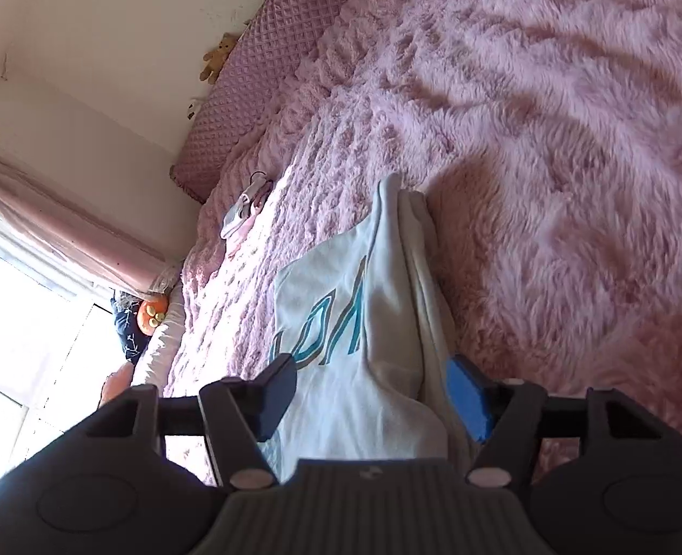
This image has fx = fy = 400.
> What is the distance between the spot at pixel column 283, row 192 and the spot at pixel column 28, row 328, measured point to point (feet)?
6.6
> What is the distance between the spot at pixel column 274, row 126 and the spot at pixel column 259, row 35, measured point to point (feet)?
1.8
> What is the distance between the spot at pixel column 295, row 21 and the spot at pixel column 360, row 453, measured point to point (feet)?
6.5
> Say which is more distant from the camera: the spot at pixel column 174, row 408 or the spot at pixel column 259, row 35.
spot at pixel column 259, row 35
